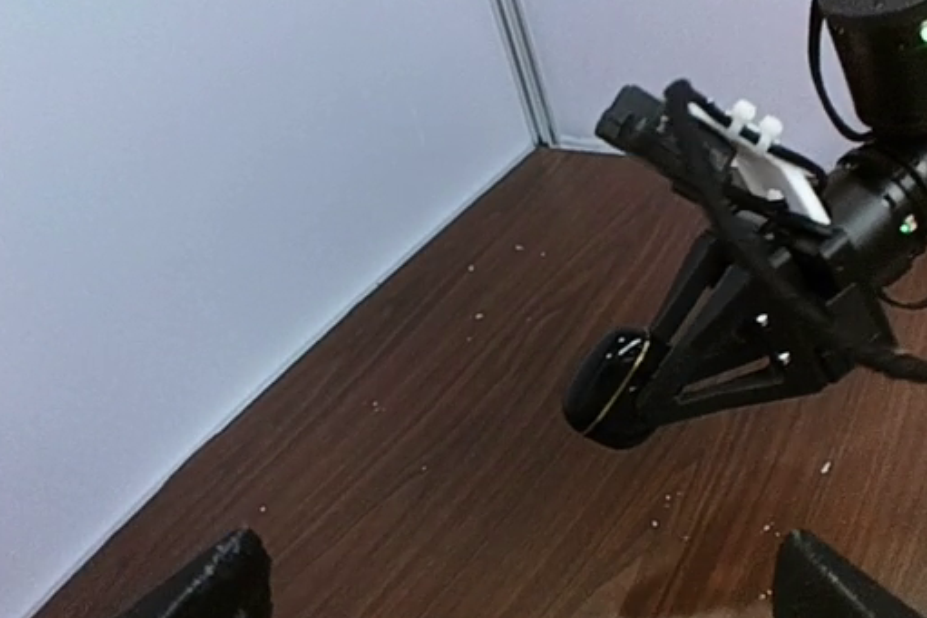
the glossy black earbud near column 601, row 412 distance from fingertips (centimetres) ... 16.5
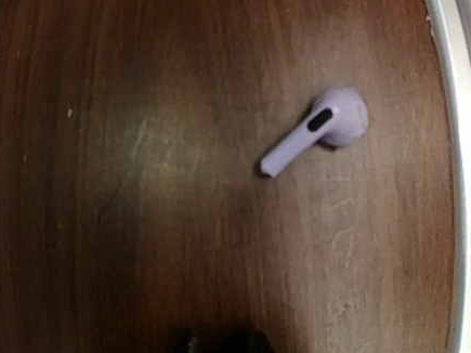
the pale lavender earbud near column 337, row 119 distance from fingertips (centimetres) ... 6.9
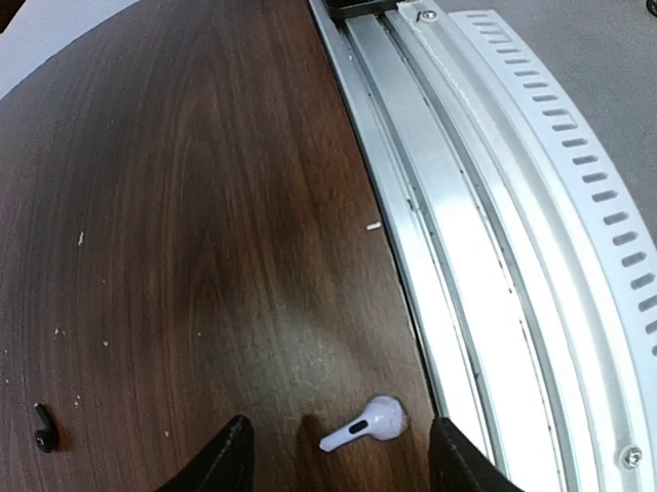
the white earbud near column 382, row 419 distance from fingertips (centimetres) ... 2.7
